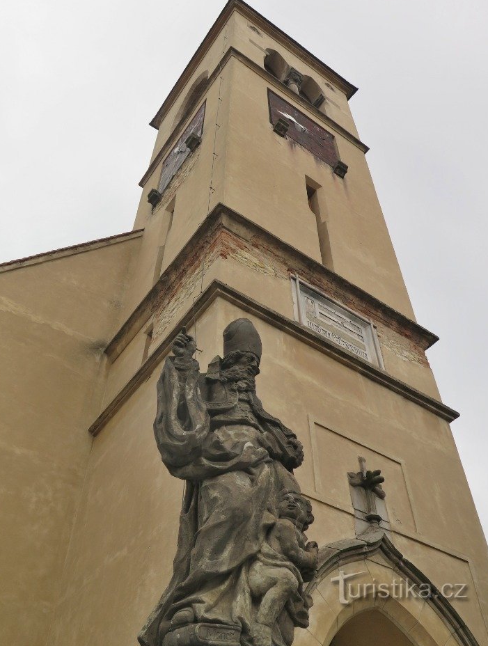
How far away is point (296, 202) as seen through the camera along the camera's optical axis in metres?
8.99

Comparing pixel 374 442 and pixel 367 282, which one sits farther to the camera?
pixel 367 282

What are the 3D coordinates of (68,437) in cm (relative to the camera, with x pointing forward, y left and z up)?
(783, 208, -135)

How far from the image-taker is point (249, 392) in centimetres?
361

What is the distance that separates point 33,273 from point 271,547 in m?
7.03

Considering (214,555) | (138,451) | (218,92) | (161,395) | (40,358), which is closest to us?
(214,555)

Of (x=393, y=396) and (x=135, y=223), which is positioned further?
(x=135, y=223)

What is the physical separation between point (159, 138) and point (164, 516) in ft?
34.4

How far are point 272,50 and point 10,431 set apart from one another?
935 centimetres

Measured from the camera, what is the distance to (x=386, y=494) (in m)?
6.15

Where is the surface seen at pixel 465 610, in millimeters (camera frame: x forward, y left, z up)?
(5798, -1948, -2533)

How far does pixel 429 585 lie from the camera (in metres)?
5.63

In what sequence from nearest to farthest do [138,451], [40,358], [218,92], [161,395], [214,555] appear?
[214,555] → [161,395] → [138,451] → [40,358] → [218,92]

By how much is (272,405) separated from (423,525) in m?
1.90

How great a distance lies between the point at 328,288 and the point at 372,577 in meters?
3.58

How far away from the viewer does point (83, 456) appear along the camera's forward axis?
25.5 feet

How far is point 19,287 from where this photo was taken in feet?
28.7

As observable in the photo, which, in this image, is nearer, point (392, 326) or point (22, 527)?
point (22, 527)

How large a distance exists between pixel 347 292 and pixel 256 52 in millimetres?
6456

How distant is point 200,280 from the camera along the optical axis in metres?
7.15

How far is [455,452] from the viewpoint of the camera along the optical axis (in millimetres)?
7380

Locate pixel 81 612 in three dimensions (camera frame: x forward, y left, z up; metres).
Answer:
(6.02, 1.48, -2.63)

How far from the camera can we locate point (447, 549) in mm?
6187
